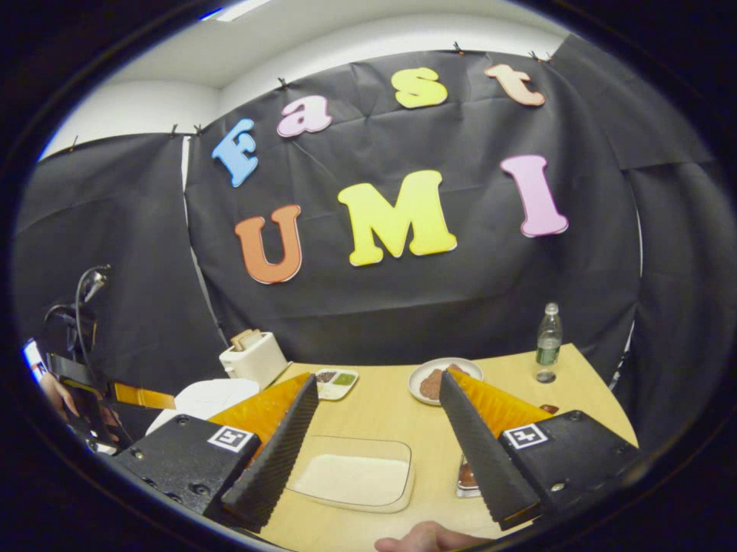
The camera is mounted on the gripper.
Prompt: Depth to pixel [223, 327], please.
Response: Depth: 94.6 cm.

Prompt: What is the distance between the camera and pixel [414, 220]?
Response: It's 77.0 cm away.

Prompt: Of the two, pixel [425, 257] and pixel [436, 392], which is closest to the camera?
Response: The nearer one is pixel [436, 392].

Prompt: Find the depth of pixel [242, 334].
Response: It's about 72.6 cm away.

Prompt: Does pixel [437, 415] fall at a range of less than 90 cm from the camera?
Response: yep

Prompt: What's the z-distance of pixel [348, 415] from the camera?
Response: 52.5 cm or so.

